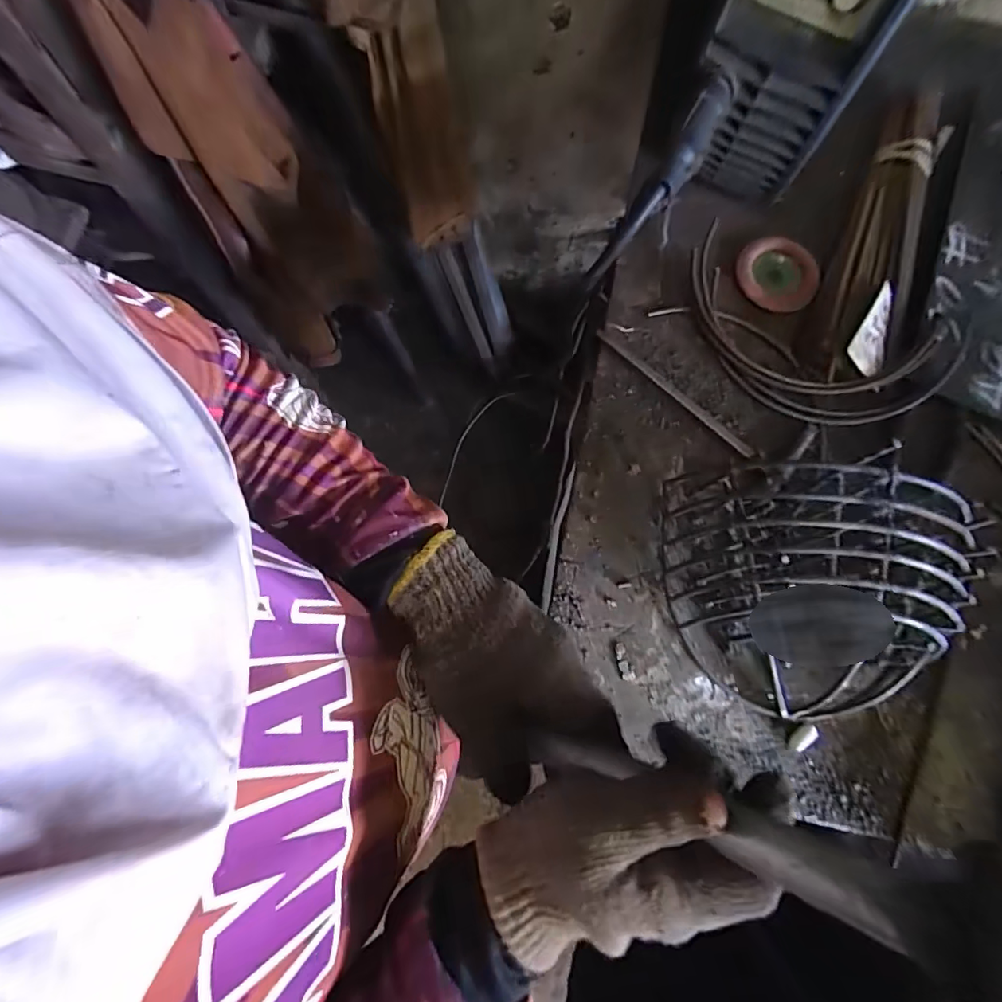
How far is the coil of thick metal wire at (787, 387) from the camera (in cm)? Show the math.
Edge pixels: (690, 257), (955, 372)
Actual span ≈ 27.7 cm
Span in pixels = √((955 - 690)² + (372 - 257)²) = 289 px
Focal length ≈ 490 px
Depth = focal length · actual span / span in pixels = 490 · 27.7 / 289 = 47.0 cm
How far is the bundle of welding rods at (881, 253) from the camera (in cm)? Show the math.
Edge pixels: (914, 95), (842, 377)
Actual span ≈ 28.9 cm
Span in pixels = √((914 - 842)² + (377 - 95)²) = 291 px
Depth = focal length · actual span / span in pixels = 490 · 28.9 / 291 = 48.7 cm
